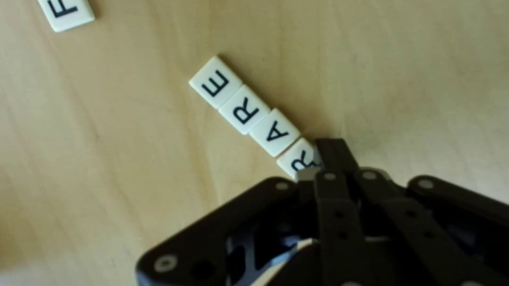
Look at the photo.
How much is the width of the tile at [216, 82]? -> Somewhere near 0.018 metres.
